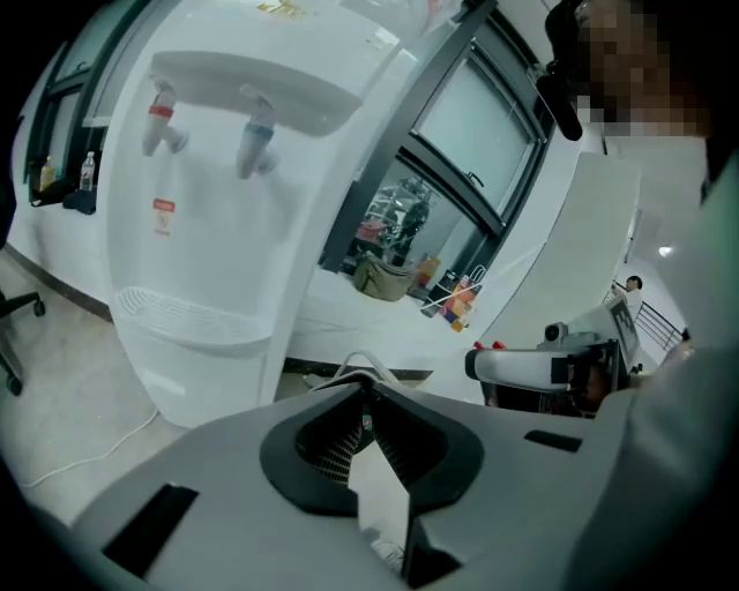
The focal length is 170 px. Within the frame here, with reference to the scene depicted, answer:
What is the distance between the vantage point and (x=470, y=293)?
0.88 m

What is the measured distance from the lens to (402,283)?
73.3 centimetres

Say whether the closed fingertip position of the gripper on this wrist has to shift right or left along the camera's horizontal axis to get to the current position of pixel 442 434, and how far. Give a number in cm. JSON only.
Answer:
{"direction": "right", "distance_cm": 1.8}

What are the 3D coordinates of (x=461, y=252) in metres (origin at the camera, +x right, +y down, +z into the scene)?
(0.697, -0.339, 1.195)

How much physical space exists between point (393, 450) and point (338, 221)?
28.65 inches

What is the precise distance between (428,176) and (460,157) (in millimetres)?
208

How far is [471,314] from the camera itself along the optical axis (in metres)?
0.84

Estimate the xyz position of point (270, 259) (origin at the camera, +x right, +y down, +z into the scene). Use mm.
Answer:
(-115, -45, 188)

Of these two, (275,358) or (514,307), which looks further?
(514,307)

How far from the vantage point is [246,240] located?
0.556ft

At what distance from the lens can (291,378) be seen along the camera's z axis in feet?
2.08

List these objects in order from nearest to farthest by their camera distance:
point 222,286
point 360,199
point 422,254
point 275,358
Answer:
point 222,286 < point 275,358 < point 360,199 < point 422,254

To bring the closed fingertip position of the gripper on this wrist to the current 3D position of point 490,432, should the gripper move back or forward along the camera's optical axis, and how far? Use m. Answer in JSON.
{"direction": "back", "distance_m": 0.066}

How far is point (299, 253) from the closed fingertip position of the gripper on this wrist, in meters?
0.14

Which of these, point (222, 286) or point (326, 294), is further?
point (326, 294)

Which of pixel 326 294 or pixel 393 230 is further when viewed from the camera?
pixel 393 230

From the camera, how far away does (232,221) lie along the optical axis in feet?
0.51

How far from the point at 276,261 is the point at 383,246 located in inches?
36.94

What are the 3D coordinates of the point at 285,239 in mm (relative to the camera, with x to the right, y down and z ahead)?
(-93, -65, 181)

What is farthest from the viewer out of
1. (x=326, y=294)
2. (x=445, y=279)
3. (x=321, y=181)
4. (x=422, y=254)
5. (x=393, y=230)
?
(x=422, y=254)

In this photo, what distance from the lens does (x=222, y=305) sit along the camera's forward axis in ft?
0.64

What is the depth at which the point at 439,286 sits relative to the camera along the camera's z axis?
80.4 cm

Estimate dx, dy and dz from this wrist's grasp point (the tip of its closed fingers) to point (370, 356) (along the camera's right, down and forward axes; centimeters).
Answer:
(-0.3, 8.5, 28.7)

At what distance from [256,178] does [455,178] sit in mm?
906

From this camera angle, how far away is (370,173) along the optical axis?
0.60 meters

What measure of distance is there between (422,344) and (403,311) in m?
0.20

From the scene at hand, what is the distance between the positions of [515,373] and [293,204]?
9.73 inches
